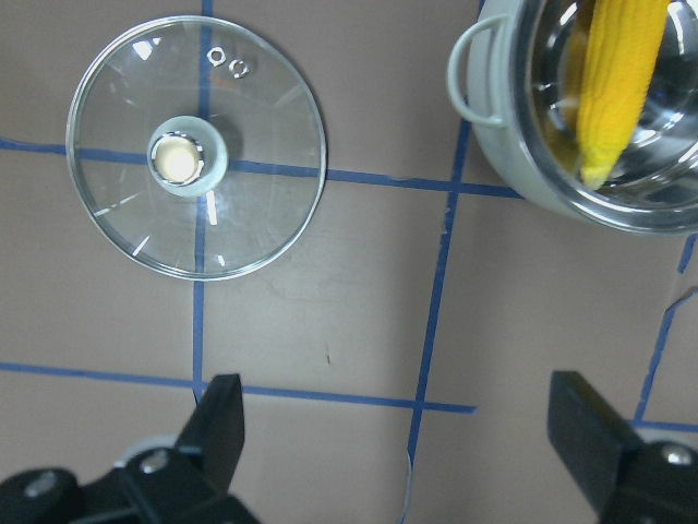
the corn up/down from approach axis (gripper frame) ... up by 118 mm
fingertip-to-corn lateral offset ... right by 171 mm
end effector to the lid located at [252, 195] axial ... 343 mm
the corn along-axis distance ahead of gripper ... 246 mm
